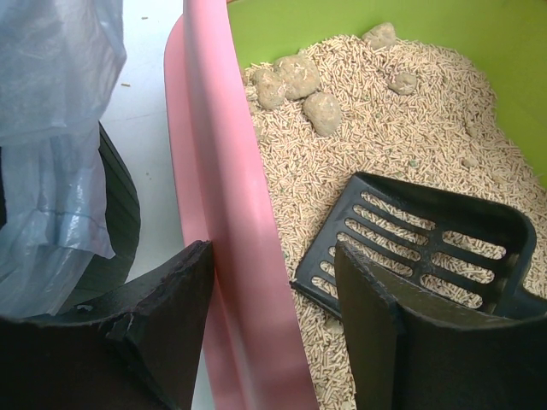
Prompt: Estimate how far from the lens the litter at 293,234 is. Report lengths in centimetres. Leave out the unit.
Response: 22.8

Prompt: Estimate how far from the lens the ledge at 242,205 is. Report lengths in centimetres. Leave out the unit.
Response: 10.3

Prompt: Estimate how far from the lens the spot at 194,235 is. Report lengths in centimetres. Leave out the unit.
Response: 14.5

